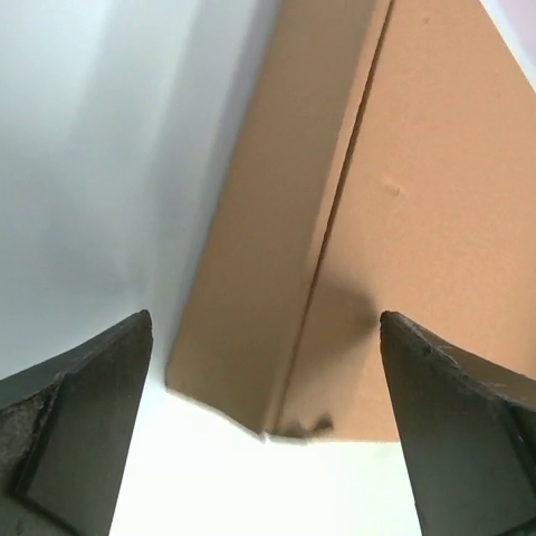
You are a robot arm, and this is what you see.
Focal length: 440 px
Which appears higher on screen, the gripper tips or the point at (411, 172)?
The point at (411, 172).
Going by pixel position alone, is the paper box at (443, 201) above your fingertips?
Yes.
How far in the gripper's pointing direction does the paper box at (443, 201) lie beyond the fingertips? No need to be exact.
Around 4 centimeters.
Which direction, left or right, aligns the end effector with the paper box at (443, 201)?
Right.
